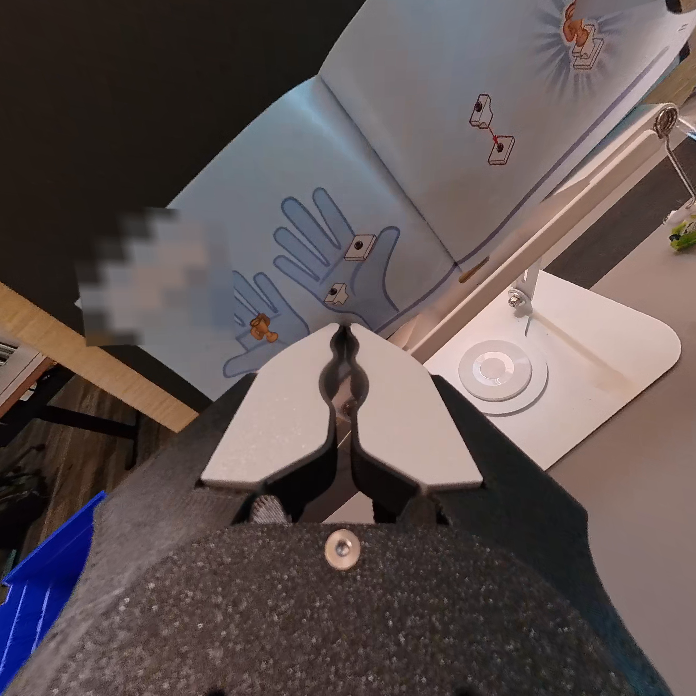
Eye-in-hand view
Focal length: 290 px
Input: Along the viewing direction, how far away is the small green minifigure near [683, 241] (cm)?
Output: 24.5 centimetres.
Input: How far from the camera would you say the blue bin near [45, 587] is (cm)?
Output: 41.2 centimetres.
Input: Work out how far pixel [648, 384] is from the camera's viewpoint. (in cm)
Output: 21.9 centimetres.
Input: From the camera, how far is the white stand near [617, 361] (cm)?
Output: 23.5 centimetres.
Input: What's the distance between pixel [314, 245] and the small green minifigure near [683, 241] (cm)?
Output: 32.4 centimetres.
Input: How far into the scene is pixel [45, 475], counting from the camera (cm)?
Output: 259.6 centimetres.
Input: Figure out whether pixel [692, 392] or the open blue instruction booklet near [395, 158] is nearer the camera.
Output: The open blue instruction booklet near [395, 158].
